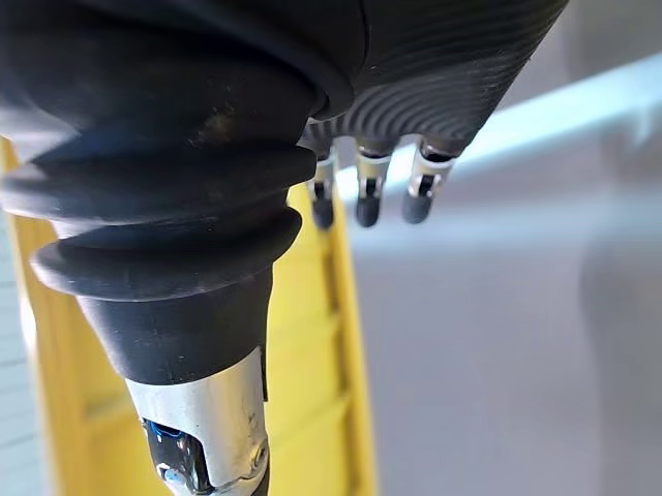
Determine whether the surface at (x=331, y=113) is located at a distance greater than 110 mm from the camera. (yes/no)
No
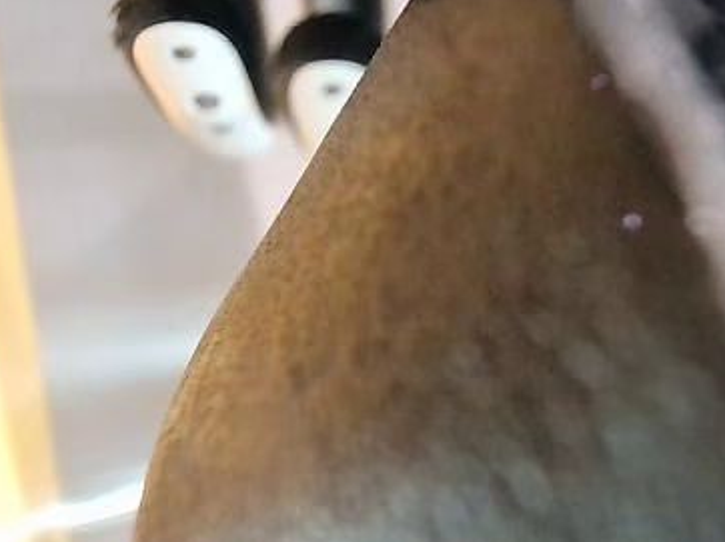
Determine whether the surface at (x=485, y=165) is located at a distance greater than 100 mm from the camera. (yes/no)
No
